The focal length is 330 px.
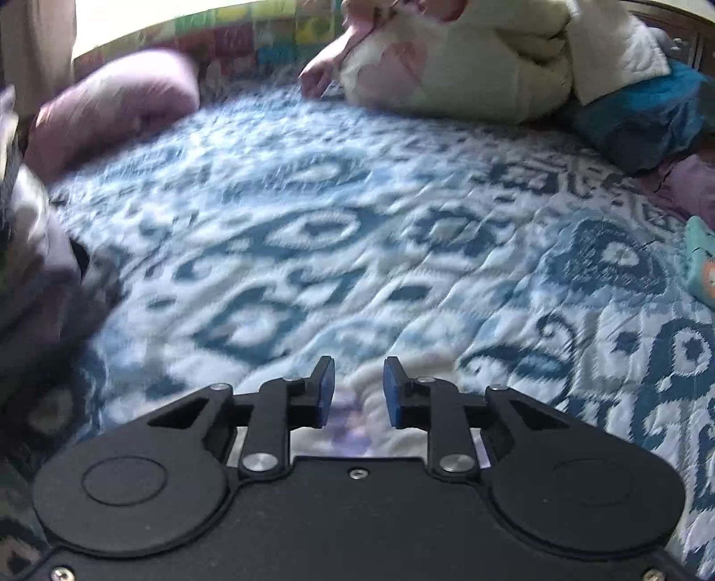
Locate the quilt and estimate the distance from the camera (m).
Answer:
(358, 233), 0.324 m

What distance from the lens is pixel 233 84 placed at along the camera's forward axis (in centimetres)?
109.4

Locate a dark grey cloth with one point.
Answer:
(36, 277)

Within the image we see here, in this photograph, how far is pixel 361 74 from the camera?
0.65 m

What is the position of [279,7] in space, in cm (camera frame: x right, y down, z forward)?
(-32.1, -113.2, 95.5)

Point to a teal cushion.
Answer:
[644,116]

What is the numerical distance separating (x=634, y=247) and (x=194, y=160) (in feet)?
2.32

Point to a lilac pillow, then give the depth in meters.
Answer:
[112,107], 0.642 meters

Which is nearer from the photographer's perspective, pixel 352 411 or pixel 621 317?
pixel 352 411

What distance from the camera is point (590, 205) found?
1.240 ft

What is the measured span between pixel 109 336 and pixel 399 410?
26.4 cm

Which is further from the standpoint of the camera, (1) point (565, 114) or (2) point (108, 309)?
(1) point (565, 114)

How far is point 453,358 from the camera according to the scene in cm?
22.1

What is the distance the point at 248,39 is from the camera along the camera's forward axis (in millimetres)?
1024

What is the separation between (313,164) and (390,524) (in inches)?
18.63

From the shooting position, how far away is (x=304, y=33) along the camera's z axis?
42.13 inches

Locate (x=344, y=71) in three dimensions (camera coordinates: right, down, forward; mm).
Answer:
(-36, -537, 701)

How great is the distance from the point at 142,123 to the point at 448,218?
0.92 metres

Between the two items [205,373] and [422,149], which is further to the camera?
[422,149]

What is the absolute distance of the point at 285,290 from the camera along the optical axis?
0.876ft

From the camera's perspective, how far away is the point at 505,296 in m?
0.26
